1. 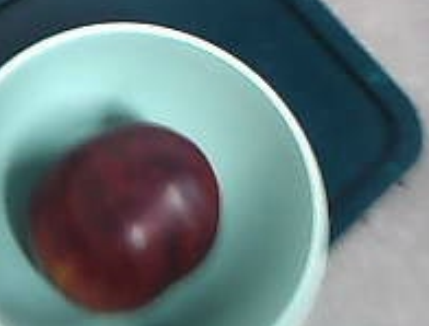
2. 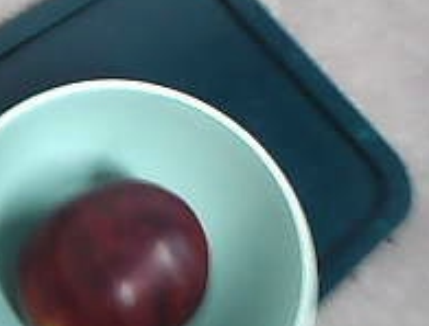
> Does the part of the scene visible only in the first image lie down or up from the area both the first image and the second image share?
down
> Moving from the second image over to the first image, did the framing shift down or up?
down
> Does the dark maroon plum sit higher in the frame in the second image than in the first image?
no
